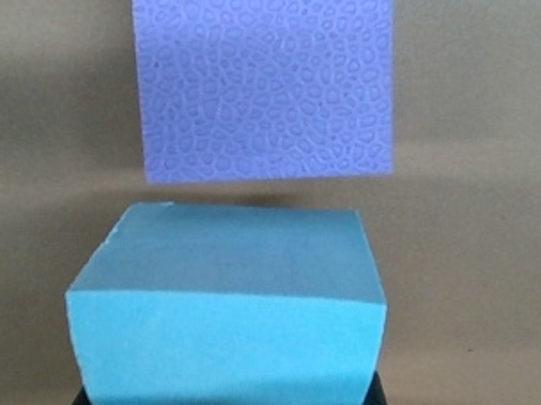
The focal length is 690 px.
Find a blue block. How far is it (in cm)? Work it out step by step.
Location: (225, 323)
Endpoints: (85, 381), (369, 384)
Size in pixels = √((369 - 85)² + (384 - 381)²) = 284 px
True size ≈ 5.7 cm
Depth = focal length × true size / size in pixels = 690 × 5.7 / 284 = 13.8 cm
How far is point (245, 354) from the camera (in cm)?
13.6
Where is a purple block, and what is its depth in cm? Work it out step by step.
Location: (261, 22)
Endpoints: (139, 56), (390, 47)
Size in pixels = √((390 - 139)² + (56 - 47)²) = 251 px
True size ≈ 5.8 cm
Depth = focal length × true size / size in pixels = 690 × 5.8 / 251 = 15.9 cm
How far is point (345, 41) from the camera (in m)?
0.161
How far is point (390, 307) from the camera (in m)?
0.244
